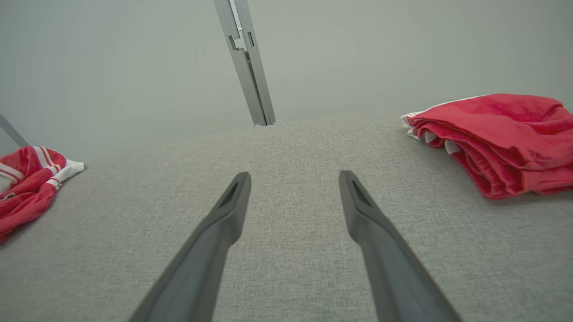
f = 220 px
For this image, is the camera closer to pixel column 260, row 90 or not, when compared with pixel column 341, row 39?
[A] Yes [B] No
[B] No
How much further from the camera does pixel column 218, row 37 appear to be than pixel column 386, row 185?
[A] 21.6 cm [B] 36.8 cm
[B] 36.8 cm
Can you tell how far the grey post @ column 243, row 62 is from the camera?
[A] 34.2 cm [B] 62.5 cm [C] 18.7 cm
[B] 62.5 cm
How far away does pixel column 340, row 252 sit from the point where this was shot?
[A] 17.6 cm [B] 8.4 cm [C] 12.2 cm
[A] 17.6 cm
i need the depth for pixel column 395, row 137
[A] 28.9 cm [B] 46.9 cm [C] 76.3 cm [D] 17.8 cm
[A] 28.9 cm
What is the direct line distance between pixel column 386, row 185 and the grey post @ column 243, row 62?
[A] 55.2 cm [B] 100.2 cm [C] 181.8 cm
[A] 55.2 cm
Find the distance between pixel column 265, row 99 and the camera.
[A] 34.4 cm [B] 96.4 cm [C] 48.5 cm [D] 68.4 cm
[D] 68.4 cm
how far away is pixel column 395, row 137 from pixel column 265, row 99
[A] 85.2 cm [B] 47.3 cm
[B] 47.3 cm
